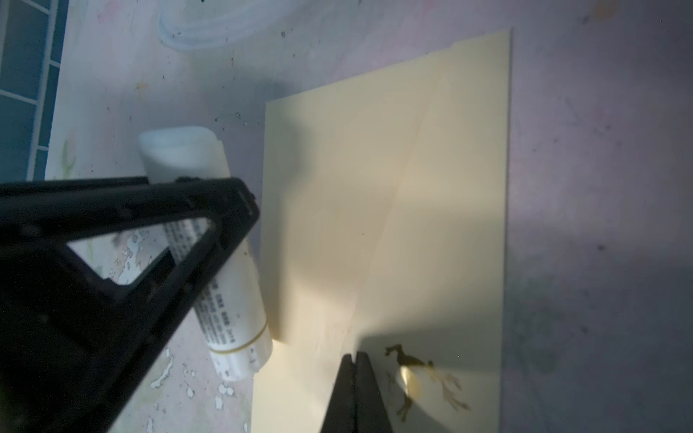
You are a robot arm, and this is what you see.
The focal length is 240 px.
Which sits in front relative to the camera, point x=283, y=296 or point x=455, y=151?
A: point x=455, y=151 B: point x=283, y=296
Answer:
A
Give me the range from the camera to point x=599, y=276.
A: 1.6 centimetres B: 3.3 centimetres C: 6.7 centimetres
Answer:
C
So how far away from us is point x=376, y=63 in this picture?
A: 10.2 centimetres B: 4.2 centimetres C: 6.6 centimetres D: 15.9 centimetres
Answer:
A
Which one is farther, camera-wise: point x=532, y=116 or point x=247, y=353?
A: point x=247, y=353 B: point x=532, y=116
Answer:
A
